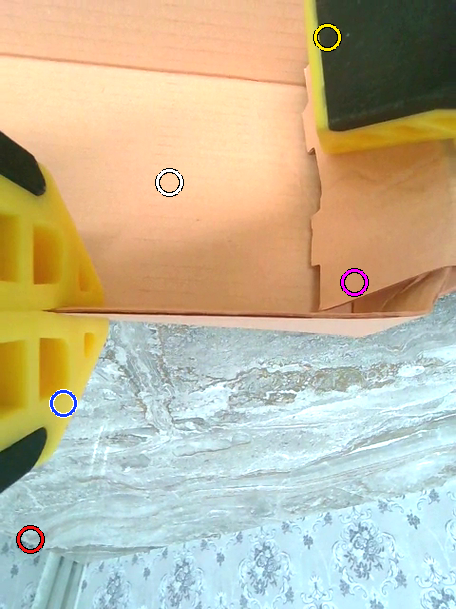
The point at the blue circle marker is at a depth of 69 millimeters.
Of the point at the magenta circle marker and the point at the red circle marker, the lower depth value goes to the point at the magenta circle marker.
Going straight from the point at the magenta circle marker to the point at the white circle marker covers 70 millimeters.
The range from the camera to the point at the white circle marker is 127 millimeters.
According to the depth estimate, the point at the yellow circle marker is 80 millimeters from the camera.
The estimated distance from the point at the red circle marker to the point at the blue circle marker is 516 millimeters.
